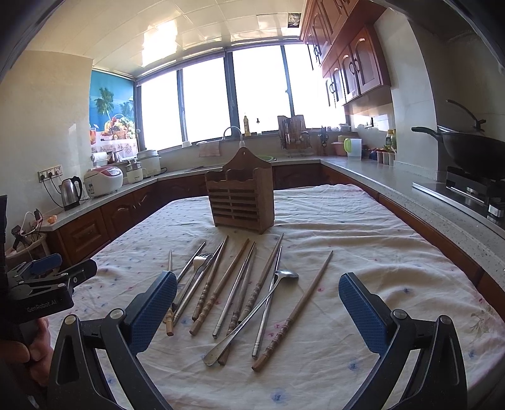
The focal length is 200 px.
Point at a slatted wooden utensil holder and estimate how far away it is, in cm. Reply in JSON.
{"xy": [241, 197], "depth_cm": 41.0}
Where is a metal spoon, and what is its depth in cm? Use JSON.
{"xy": [212, 356], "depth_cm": 15.0}
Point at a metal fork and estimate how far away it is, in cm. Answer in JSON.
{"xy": [202, 260], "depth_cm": 31.9}
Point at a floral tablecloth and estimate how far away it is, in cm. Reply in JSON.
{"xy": [363, 240], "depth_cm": 32.2}
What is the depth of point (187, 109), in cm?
204.7
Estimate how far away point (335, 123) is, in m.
1.848
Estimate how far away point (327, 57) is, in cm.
110.3
